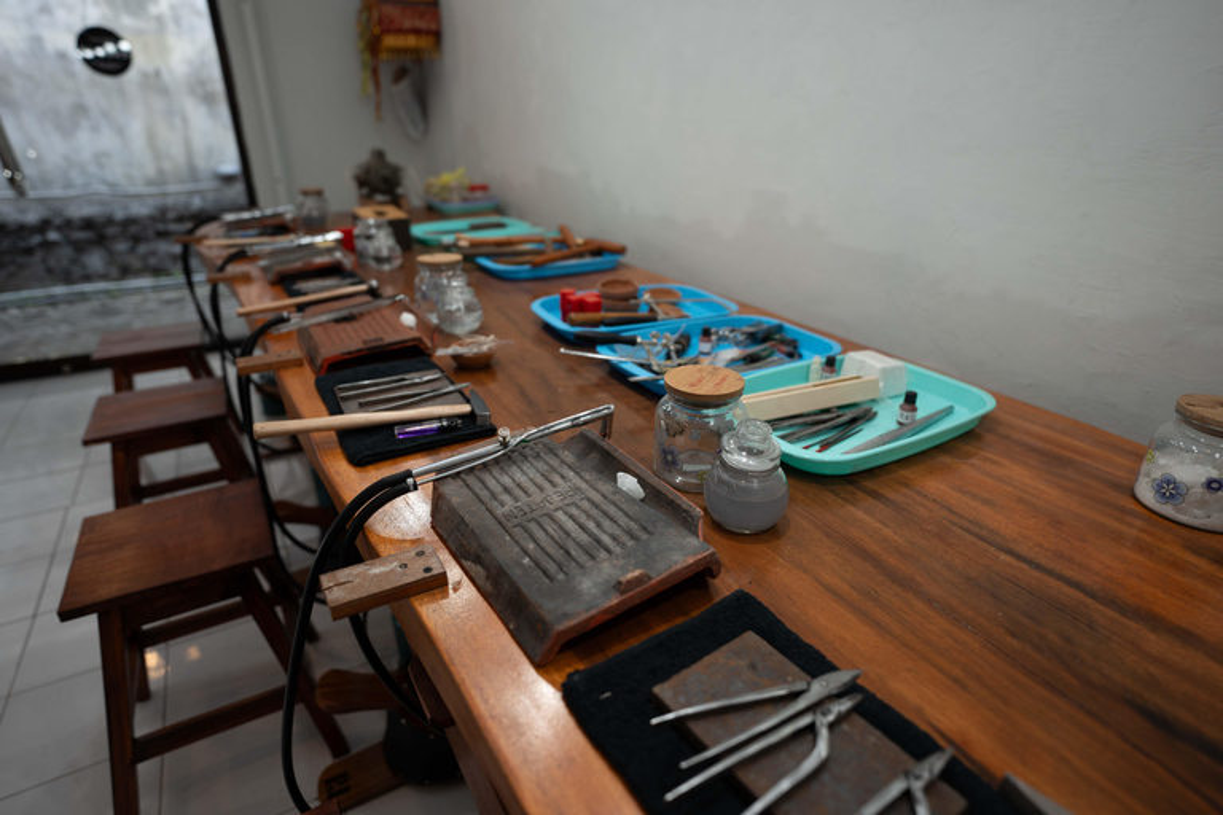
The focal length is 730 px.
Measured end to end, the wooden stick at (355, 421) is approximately 242 mm.
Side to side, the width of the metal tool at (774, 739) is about 40 mm.
